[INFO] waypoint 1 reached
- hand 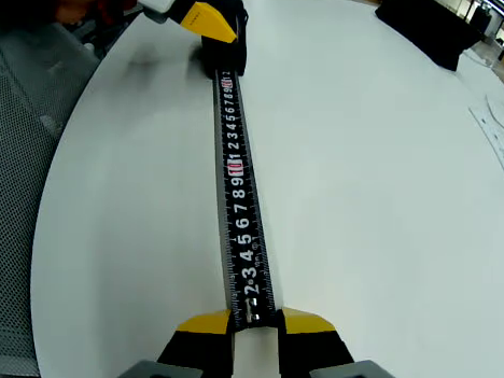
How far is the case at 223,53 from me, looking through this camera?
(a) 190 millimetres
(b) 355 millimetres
(a)
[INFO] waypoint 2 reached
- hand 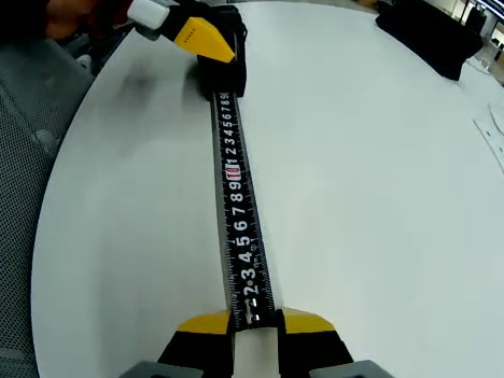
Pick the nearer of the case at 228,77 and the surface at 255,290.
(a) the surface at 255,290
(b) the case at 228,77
(a)
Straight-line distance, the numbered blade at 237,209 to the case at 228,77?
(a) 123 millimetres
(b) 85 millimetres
(a)
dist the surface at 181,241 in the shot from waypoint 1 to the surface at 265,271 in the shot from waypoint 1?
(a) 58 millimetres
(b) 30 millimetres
(a)
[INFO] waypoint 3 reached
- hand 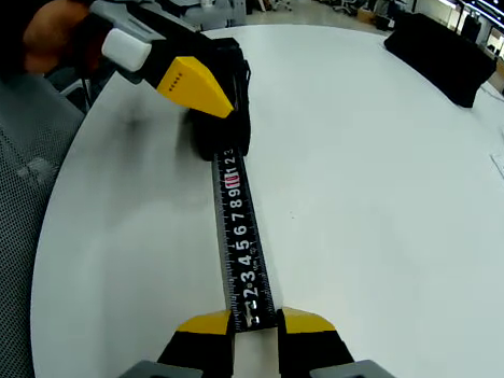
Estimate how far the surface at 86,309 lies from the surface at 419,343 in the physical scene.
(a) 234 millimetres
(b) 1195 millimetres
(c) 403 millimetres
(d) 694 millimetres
(a)
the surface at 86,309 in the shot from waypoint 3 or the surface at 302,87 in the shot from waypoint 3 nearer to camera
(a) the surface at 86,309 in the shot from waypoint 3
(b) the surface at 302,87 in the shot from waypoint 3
(a)
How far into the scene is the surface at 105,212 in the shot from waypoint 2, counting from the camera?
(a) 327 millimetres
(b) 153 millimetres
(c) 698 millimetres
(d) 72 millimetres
(b)
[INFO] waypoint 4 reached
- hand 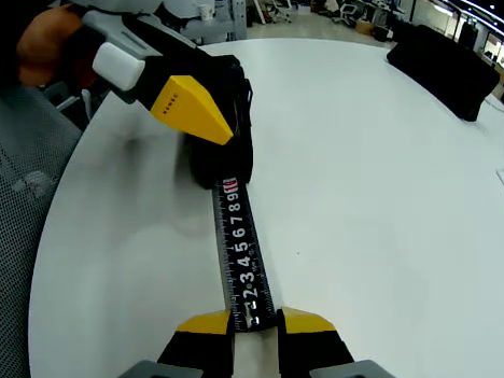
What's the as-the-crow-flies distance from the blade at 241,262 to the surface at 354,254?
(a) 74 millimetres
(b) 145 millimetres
(a)
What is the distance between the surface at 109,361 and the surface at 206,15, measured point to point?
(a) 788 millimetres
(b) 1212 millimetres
(b)
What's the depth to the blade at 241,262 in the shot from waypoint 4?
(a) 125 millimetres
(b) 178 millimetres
(a)
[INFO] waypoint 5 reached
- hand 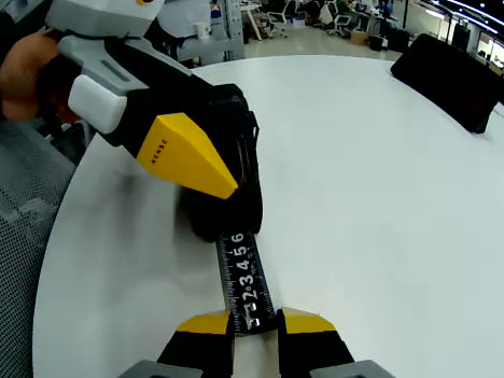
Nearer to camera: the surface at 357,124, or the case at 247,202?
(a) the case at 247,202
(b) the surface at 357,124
(a)
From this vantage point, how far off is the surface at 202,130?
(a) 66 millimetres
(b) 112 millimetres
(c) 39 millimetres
(b)
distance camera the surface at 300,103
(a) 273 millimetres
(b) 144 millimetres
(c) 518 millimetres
(a)
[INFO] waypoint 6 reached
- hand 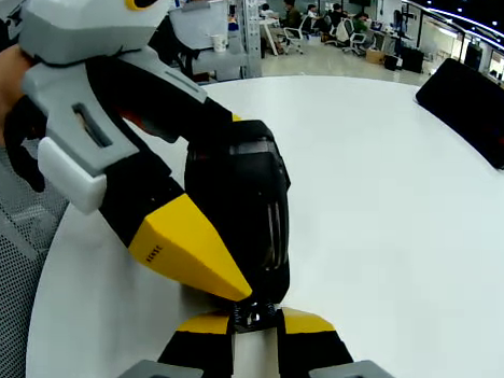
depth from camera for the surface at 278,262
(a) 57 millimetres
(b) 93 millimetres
(b)
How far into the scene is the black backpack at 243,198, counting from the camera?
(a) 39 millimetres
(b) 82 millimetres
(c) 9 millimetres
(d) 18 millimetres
(b)
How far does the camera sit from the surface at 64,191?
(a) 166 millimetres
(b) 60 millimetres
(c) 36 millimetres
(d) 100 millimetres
(b)
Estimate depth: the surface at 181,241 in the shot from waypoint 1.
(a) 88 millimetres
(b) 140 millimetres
(b)
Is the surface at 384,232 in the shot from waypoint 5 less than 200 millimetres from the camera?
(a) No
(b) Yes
(b)
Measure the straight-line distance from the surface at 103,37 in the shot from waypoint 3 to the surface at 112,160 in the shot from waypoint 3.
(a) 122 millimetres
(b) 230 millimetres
(a)
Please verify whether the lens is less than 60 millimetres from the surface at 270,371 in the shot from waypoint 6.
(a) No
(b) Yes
(a)
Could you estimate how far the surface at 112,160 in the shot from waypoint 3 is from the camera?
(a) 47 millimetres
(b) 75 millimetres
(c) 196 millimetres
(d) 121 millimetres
(c)
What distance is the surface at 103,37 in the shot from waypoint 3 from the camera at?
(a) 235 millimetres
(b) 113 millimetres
(b)
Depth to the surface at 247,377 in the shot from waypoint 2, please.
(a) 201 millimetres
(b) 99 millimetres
(b)
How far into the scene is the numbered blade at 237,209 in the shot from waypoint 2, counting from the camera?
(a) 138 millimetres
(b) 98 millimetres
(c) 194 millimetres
(a)
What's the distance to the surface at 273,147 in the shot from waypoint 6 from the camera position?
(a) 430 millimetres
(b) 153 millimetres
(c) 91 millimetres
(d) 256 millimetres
(c)
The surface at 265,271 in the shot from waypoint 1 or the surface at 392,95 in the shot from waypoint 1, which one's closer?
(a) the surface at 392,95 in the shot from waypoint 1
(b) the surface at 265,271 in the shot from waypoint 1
(b)
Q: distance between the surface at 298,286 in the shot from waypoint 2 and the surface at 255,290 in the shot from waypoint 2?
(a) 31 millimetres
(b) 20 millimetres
(a)
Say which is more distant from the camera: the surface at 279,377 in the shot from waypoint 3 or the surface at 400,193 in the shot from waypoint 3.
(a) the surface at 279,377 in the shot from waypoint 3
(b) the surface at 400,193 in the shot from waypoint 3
(b)
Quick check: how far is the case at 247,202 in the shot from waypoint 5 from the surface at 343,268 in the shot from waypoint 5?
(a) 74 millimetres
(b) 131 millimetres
(a)
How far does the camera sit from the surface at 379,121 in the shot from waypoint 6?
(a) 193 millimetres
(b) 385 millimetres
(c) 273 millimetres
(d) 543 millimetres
(c)
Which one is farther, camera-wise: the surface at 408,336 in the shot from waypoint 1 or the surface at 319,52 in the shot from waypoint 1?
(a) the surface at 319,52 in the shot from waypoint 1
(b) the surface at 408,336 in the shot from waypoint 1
(a)
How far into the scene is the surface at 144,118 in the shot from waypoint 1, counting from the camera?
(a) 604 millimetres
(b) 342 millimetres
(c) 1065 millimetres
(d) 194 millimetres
(d)
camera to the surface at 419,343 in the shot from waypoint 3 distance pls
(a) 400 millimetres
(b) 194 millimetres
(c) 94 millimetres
(c)
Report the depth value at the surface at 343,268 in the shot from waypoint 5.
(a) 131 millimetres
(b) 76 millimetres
(a)
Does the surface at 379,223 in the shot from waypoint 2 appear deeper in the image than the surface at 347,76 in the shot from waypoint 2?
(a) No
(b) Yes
(a)
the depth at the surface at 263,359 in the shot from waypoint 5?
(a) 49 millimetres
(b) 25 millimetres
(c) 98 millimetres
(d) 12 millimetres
(c)
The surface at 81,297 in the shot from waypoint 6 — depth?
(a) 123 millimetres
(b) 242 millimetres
(a)
